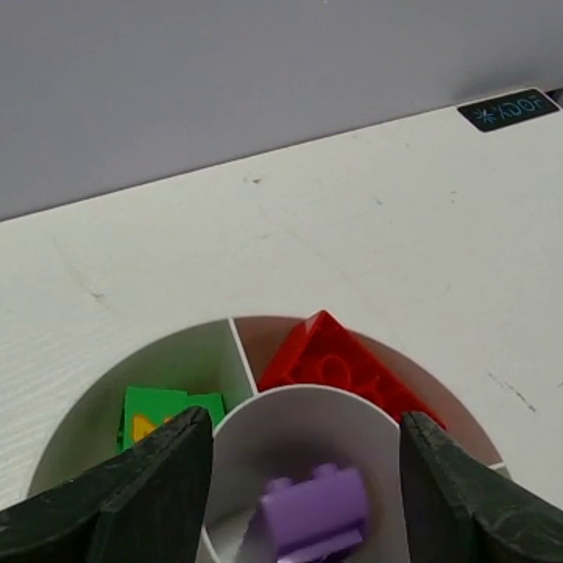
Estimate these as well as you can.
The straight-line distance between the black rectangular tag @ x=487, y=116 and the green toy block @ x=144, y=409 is 0.430 meters.
